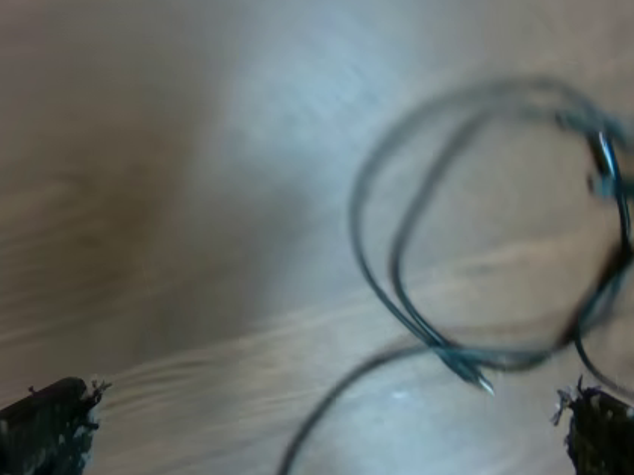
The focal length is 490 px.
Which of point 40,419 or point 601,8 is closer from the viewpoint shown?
point 40,419

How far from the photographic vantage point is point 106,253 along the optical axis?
300 mm

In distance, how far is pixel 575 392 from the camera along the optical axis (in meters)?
0.36

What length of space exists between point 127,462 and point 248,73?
0.26m

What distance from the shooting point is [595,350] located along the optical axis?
1.176 ft

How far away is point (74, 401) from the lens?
3.61 inches

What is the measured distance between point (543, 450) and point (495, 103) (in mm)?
264

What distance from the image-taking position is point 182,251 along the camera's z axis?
306mm

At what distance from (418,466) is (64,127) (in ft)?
1.07

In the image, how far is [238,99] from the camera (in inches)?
11.54

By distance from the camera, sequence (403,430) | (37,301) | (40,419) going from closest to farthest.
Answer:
(40,419) → (37,301) → (403,430)

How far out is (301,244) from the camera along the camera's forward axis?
12.37 inches

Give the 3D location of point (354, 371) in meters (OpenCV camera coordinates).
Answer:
(0.026, 0.091, 0.336)

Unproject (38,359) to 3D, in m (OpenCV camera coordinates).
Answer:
(-0.170, 0.075, 0.307)

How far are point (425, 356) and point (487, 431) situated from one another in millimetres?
82

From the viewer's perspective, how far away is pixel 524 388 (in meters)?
0.36

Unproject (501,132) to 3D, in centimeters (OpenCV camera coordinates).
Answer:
(12.1, -6.9, 31.7)

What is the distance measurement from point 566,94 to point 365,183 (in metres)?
0.15

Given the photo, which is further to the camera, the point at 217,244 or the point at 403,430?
the point at 403,430

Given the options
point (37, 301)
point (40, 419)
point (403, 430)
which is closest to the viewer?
point (40, 419)

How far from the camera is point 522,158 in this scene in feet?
1.06

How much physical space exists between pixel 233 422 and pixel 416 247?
0.17m

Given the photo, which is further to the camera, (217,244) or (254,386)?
(254,386)
